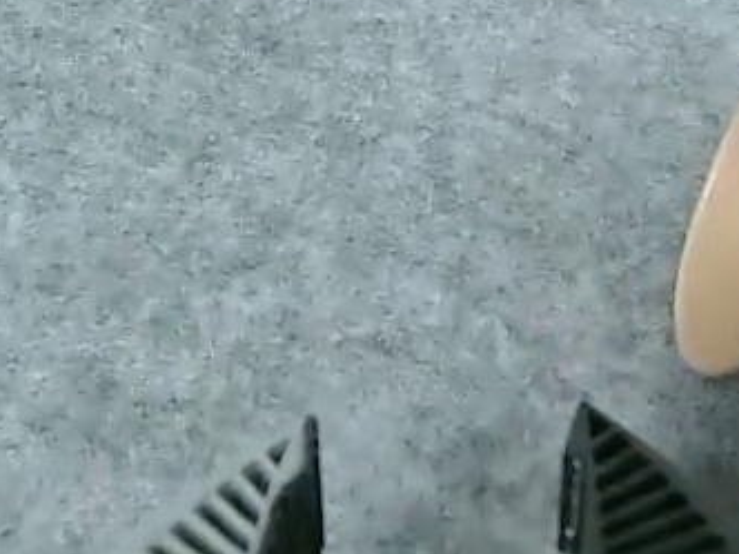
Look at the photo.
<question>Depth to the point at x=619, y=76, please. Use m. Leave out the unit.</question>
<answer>0.223</answer>
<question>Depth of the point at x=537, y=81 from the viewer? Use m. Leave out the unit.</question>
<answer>0.221</answer>
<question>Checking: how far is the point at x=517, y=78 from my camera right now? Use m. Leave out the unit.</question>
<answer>0.221</answer>
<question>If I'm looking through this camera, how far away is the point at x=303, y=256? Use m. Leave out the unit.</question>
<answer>0.198</answer>
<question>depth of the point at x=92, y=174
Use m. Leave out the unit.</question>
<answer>0.206</answer>
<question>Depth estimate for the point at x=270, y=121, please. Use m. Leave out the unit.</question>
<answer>0.213</answer>
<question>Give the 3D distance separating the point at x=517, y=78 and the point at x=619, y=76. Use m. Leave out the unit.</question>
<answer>0.023</answer>
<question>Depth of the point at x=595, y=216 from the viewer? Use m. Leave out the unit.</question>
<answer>0.205</answer>
